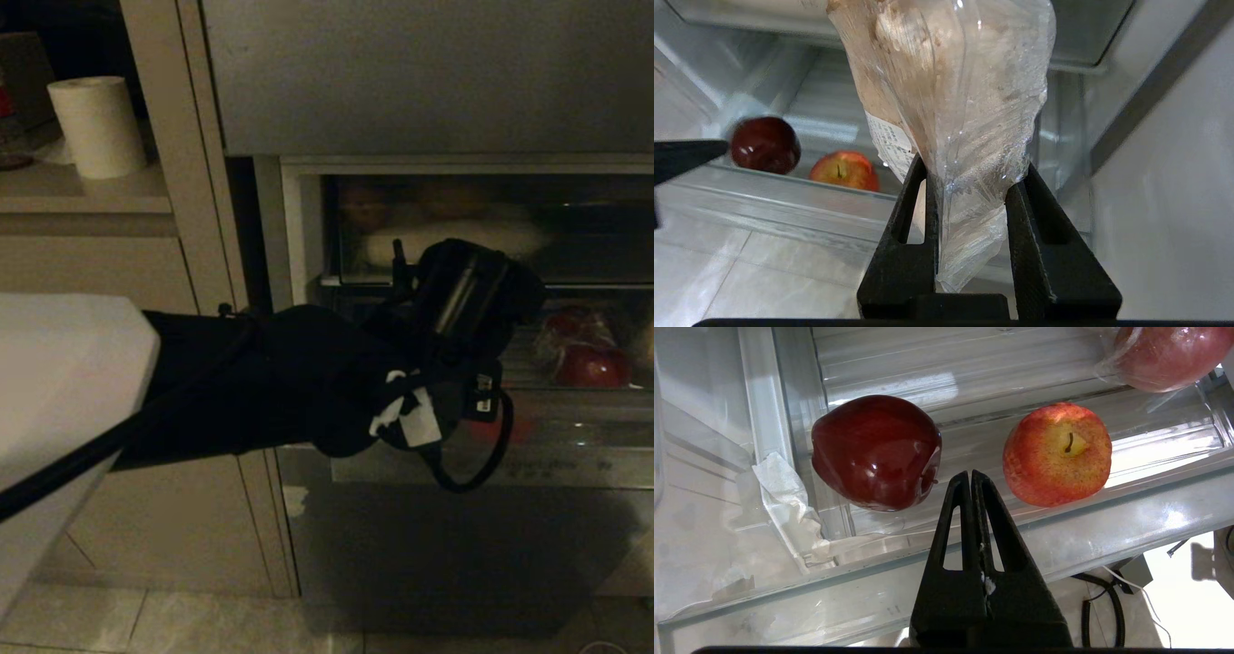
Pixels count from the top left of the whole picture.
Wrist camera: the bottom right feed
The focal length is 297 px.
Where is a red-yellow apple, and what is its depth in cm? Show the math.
Location: (1057, 454)
Edge pixels: (1003, 470), (1110, 439)
Apparent size = √((1110 − 1003)² + (470 − 439)²) = 111 px
Real size ≈ 7.2 cm
Distance from the camera = focal length × real size / apparent size = 297 × 7.2 / 111 = 19.3 cm
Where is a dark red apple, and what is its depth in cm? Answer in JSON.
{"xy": [876, 452], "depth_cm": 17.9}
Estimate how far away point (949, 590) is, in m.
0.081
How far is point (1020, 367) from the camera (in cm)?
28.0
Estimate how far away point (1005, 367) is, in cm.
27.9
